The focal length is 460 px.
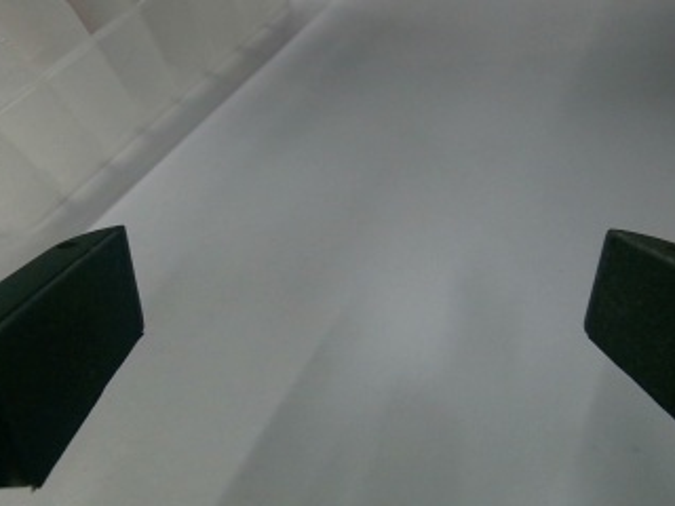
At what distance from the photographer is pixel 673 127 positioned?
18.4 centimetres

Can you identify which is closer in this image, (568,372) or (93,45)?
(568,372)

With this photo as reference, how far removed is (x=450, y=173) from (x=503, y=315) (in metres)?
0.064

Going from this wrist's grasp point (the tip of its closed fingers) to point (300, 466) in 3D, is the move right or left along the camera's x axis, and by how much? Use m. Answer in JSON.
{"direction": "left", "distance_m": 0.019}

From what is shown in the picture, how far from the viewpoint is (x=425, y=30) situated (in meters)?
0.241

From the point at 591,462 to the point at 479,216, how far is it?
0.284 feet

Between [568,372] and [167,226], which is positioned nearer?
[568,372]

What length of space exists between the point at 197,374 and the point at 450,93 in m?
0.162

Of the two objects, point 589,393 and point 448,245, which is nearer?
point 589,393

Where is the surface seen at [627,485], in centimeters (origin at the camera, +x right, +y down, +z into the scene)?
(7.3, 5.9, 11.6)

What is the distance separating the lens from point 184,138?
0.216 meters

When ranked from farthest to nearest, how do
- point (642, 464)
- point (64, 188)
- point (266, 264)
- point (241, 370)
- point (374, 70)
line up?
point (374, 70) > point (64, 188) > point (266, 264) > point (241, 370) > point (642, 464)

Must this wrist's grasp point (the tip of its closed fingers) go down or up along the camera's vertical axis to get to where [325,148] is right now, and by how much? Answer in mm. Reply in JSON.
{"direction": "up", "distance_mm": 52}

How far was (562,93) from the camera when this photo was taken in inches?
7.98

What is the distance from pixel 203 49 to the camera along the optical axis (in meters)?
0.230

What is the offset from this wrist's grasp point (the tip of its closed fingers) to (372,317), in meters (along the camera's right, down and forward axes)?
(0.003, 0.015, 0.040)

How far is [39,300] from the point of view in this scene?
0.208 ft

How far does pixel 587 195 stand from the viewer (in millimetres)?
170

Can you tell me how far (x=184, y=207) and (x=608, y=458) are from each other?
169 millimetres

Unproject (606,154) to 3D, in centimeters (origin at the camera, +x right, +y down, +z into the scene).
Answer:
(10.5, -3.8, 18.0)

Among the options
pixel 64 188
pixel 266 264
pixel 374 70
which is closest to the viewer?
pixel 266 264

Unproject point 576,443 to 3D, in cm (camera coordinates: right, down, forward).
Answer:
(6.4, 5.1, 12.3)

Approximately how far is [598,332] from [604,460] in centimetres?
5.5

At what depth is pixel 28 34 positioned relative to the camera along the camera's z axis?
8.80 inches

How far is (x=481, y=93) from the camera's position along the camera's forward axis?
20.9cm

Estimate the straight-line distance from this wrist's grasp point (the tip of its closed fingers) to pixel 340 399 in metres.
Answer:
0.046

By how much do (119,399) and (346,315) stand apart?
3.09 inches
